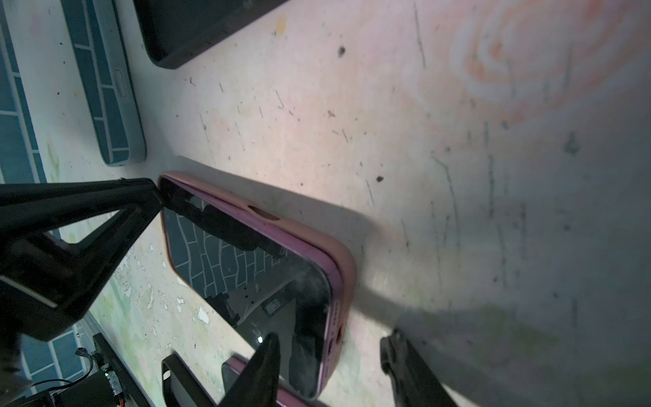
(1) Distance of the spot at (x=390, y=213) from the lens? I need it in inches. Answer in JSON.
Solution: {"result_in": 3.4}
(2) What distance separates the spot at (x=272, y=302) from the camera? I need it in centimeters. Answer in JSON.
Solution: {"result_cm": 11.2}
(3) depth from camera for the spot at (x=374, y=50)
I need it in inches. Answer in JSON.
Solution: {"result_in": 3.1}
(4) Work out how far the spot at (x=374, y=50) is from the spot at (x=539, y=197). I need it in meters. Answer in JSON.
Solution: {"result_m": 0.066}
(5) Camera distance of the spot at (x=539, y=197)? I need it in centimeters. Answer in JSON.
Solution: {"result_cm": 6.4}
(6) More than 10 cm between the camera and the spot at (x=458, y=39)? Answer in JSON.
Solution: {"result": false}
